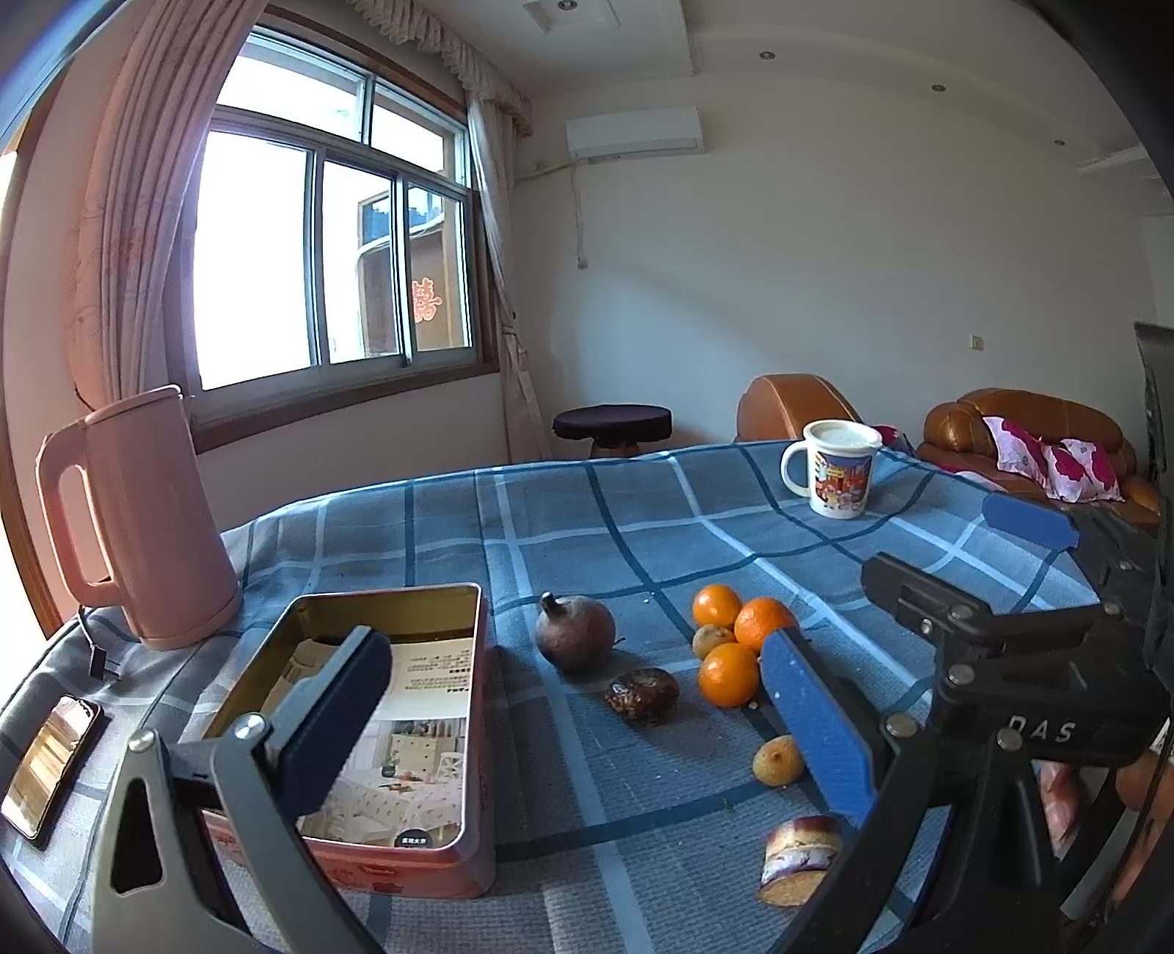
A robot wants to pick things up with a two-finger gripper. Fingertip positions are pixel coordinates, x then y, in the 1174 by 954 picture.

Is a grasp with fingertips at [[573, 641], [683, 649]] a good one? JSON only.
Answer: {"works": false, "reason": "finger_hits_object"}

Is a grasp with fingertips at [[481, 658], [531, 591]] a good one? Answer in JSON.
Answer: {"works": false, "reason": "misses"}

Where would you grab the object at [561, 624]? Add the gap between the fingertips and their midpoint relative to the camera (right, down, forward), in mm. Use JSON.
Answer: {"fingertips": [[519, 626], [632, 644]], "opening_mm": 76, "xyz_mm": [0, 83, 272]}

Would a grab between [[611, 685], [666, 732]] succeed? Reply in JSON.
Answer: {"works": true}

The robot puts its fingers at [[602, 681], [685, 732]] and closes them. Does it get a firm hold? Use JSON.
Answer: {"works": true}

